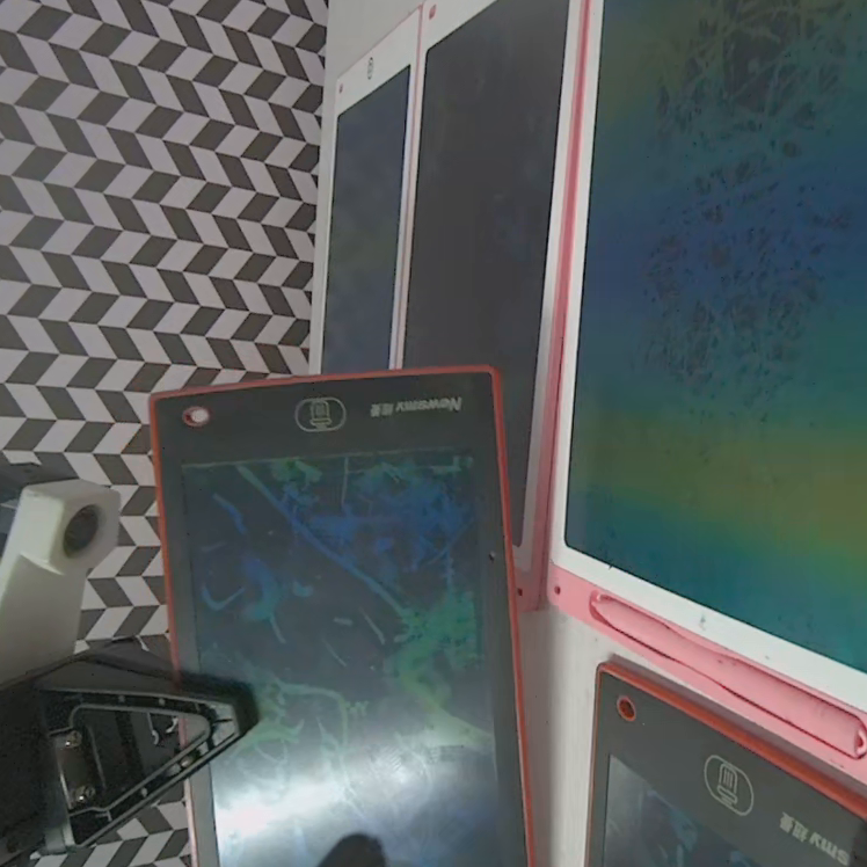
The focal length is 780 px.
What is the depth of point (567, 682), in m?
0.296
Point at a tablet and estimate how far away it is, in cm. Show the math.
Pixel: (330, 485)
Edges: (242, 682), (519, 660)
Span in pixels = √((519 - 242)² + (682 - 660)²) = 278 px
Real span ≈ 11.7 cm
Depth = focal length × real span / span in pixels = 780 × 11.7 / 278 = 32.8 cm
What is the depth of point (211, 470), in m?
0.323
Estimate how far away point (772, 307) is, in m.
0.214
